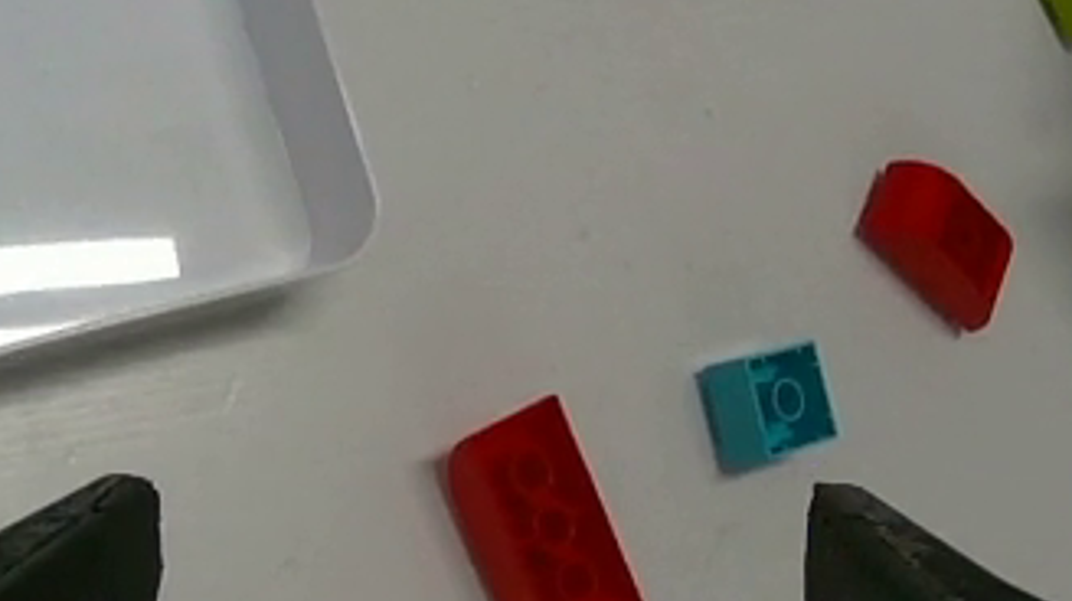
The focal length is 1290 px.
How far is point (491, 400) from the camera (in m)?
0.36
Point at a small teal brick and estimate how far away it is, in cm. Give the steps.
Location: (766, 403)
Edge pixels: (706, 424), (826, 392)
Apparent size = sqrt((826 - 706)**2 + (424 - 392)**2) = 124 px
Physical size ~ 4.0 cm
Distance = focal length * physical size / apparent size = 1290 * 4.0 / 124 = 41.6 cm
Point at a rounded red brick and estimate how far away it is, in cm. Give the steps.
Location: (936, 243)
Edge pixels: (873, 178), (999, 297)
Apparent size = sqrt((999 - 873)**2 + (297 - 178)**2) = 173 px
Physical size ~ 6.3 cm
Distance = focal length * physical size / apparent size = 1290 * 6.3 / 173 = 47.0 cm
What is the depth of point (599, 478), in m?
0.38
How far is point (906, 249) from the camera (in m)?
0.45
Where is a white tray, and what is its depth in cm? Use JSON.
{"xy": [272, 63], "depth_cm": 33.0}
